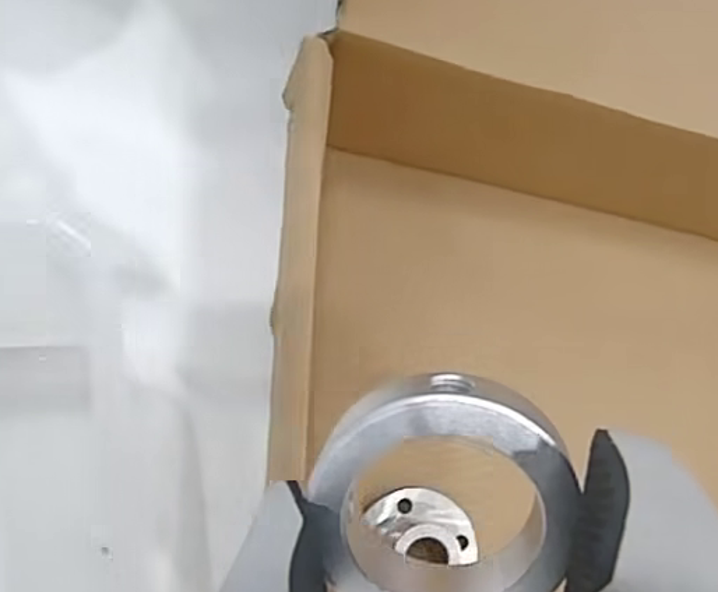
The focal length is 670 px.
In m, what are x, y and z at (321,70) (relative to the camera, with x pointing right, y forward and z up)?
(-0.012, 0.235, 0.068)

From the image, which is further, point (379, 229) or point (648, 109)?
point (379, 229)

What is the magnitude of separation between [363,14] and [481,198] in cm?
9.9

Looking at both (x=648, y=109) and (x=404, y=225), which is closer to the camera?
(x=648, y=109)

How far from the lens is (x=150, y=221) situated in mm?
287

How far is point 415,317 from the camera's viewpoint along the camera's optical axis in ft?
0.973

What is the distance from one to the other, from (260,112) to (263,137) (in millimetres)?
11

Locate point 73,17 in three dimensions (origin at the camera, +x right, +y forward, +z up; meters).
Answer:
(-0.108, 0.299, 0.103)

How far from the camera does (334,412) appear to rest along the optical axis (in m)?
0.279

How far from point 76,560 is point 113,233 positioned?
12.4cm

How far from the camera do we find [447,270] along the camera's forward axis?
0.305 meters

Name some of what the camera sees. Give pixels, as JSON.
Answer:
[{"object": "small metal flange", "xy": [425, 541]}]

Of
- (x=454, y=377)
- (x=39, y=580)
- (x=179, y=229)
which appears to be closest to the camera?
(x=454, y=377)

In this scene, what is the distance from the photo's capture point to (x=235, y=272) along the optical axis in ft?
0.945

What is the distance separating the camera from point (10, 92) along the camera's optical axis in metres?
0.287

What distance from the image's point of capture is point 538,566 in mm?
106

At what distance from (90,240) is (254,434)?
95 millimetres

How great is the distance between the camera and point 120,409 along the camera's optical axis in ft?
0.879
